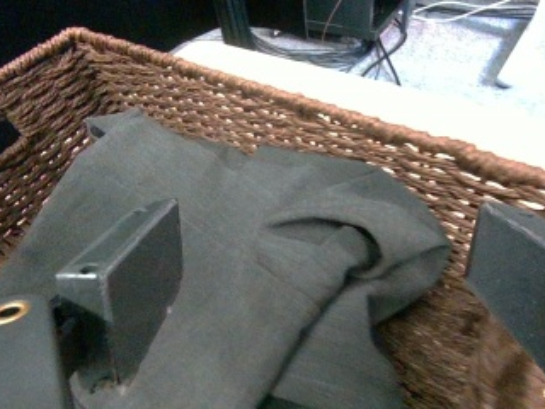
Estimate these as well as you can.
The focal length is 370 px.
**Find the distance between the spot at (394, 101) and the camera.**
The spot at (394, 101) has a depth from the camera of 39.2 centimetres.

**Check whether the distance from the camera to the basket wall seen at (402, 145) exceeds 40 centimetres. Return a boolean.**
false

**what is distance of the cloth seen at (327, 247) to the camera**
The cloth seen at (327, 247) appears at a camera distance of 18.7 centimetres.

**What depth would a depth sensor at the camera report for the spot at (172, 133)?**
The distance from the camera to the spot at (172, 133) is 28.5 centimetres.

